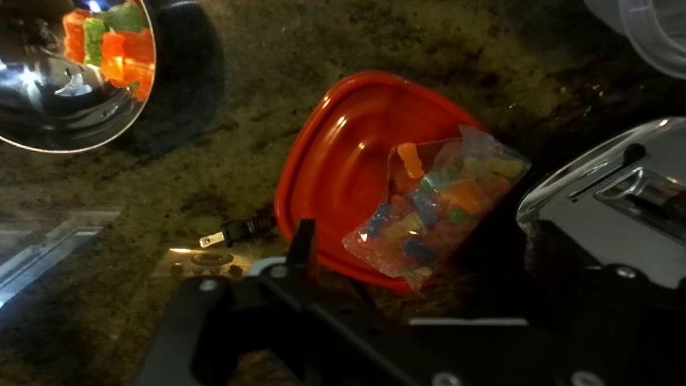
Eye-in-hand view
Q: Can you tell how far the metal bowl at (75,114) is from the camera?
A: 9.2 inches.
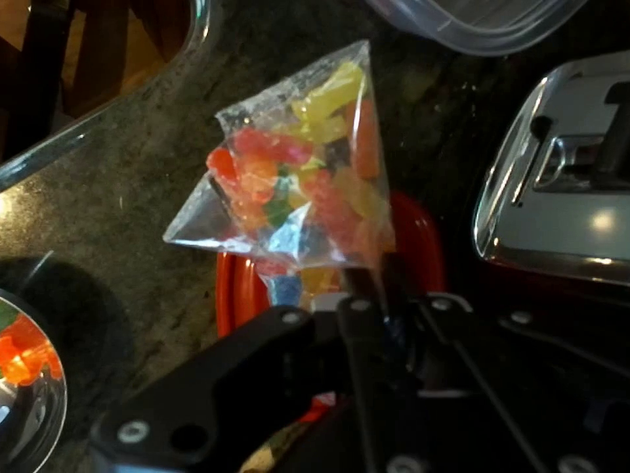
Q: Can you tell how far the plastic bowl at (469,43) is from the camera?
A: 9.8 inches.
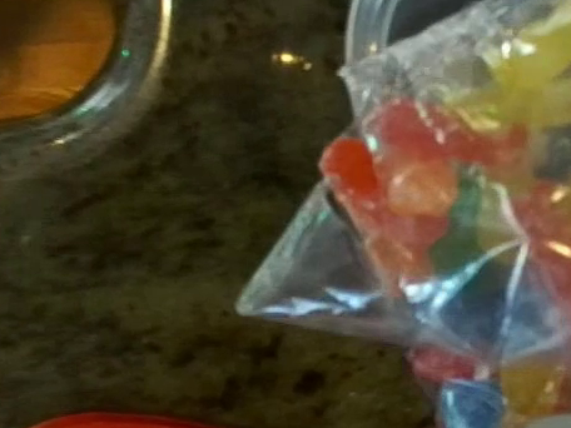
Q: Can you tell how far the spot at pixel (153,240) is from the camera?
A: 13.8 inches.
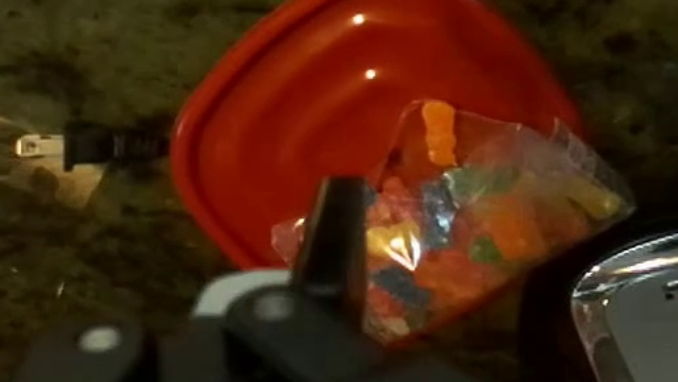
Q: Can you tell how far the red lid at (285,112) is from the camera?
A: 15.7 inches.
